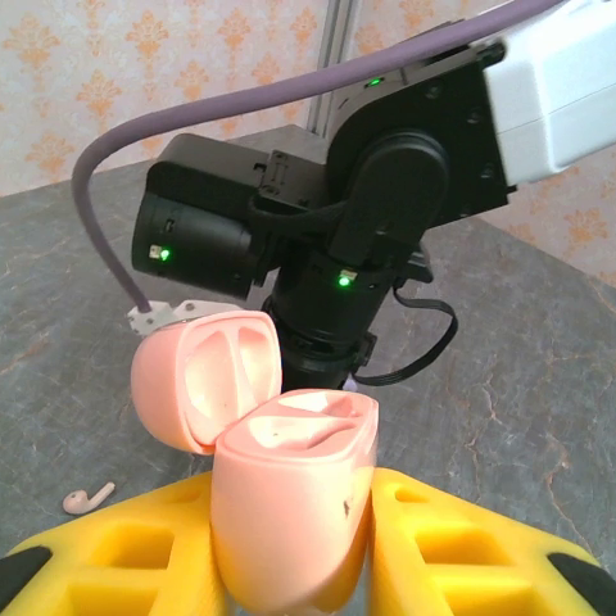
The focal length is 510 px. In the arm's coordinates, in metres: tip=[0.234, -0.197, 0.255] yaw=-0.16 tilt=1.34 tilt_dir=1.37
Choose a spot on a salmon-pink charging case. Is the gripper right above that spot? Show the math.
Salmon-pink charging case: pixel (315, 557)
Going straight down, the gripper lands at: (296, 496)
Gap right in the picture ~ -0.001 m
Gap up in the picture ~ -0.020 m
Picture right, in the arm's axes = (cos(yaw), sin(yaw)) = (cos(-0.16), sin(-0.16)) = (0.987, -0.159)
Picture up, in the arm's axes = (-sin(yaw), cos(yaw)) = (0.159, 0.987)
Move = gap right * picture right + gap up * picture up = -0.001 * (0.987, -0.159) + (-0.020) * (0.159, 0.987) = (-0.004, -0.020) m
New position = tip + move = (0.234, -0.197) + (-0.004, -0.020) = (0.230, -0.217) m
Distance to move = sqrt((-0.004)**2 + (-0.020)**2) = 0.02040 m
Lined up (within 0.02 m)? 0.02040 >= 0.02, so no
